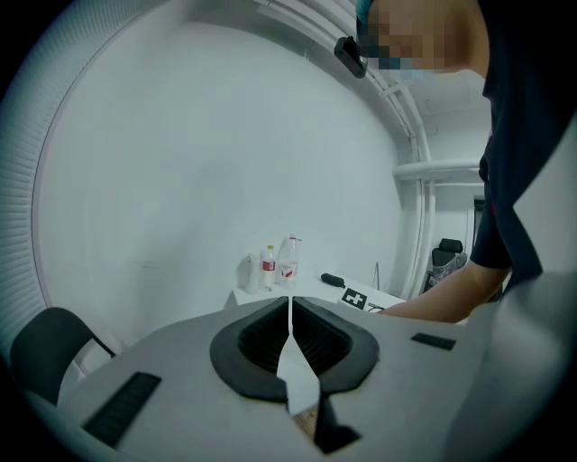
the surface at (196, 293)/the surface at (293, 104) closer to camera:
the surface at (196, 293)
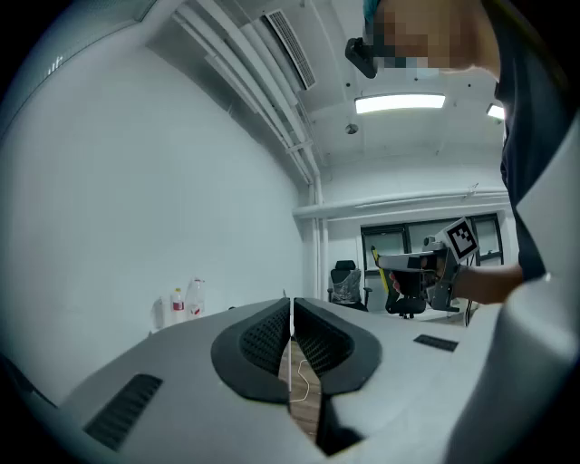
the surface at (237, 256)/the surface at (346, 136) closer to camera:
the surface at (237, 256)
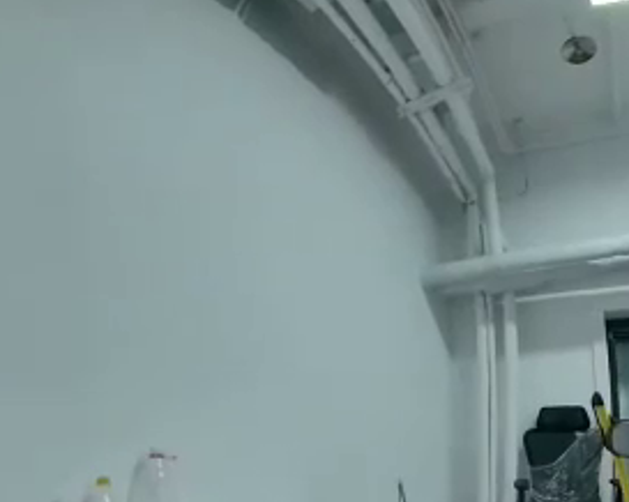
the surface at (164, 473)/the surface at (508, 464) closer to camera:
the surface at (164, 473)
